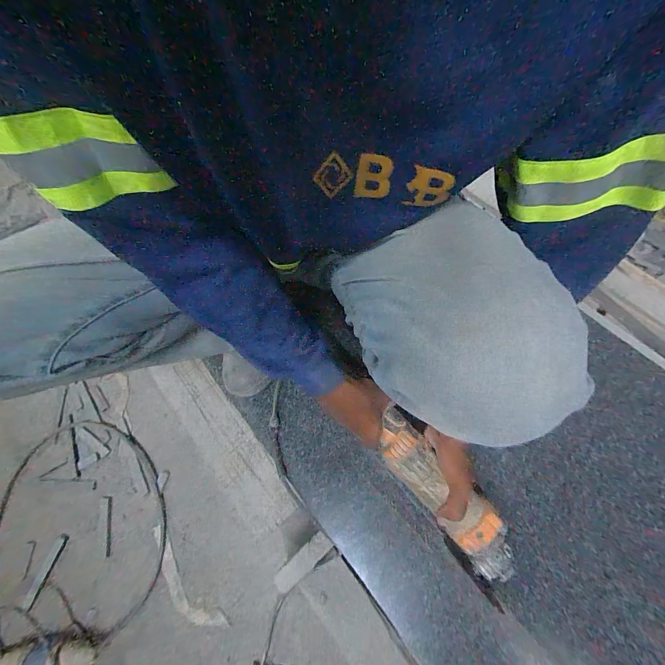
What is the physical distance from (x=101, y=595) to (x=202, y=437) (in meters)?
0.347

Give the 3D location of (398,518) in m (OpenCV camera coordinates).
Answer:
(0.106, 0.297, 0.491)

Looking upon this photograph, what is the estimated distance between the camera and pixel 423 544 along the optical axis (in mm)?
476

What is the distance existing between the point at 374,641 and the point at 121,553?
506 millimetres

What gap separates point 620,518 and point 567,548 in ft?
0.334

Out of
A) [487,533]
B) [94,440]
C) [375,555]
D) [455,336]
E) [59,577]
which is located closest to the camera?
[455,336]

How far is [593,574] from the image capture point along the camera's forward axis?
0.449m

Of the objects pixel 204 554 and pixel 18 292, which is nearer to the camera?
pixel 18 292

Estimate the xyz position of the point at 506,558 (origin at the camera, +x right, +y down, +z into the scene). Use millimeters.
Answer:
(234, 304, 413)

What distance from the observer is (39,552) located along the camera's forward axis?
0.598 m

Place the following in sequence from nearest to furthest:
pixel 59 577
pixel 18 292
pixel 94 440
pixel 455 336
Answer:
pixel 455 336, pixel 18 292, pixel 59 577, pixel 94 440

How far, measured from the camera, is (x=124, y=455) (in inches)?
27.23

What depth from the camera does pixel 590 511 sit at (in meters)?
0.484

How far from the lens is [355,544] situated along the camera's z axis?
1.582 feet

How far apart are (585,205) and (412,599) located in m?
0.539

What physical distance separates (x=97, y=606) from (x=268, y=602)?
1.026ft

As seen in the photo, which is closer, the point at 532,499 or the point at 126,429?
the point at 532,499

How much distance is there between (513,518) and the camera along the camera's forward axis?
1.582 ft

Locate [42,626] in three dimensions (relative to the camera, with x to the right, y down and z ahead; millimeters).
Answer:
(-516, 522, 546)

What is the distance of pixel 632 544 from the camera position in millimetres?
462

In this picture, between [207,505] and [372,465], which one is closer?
[372,465]

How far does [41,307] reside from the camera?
277 millimetres

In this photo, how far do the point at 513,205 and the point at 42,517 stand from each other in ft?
3.103
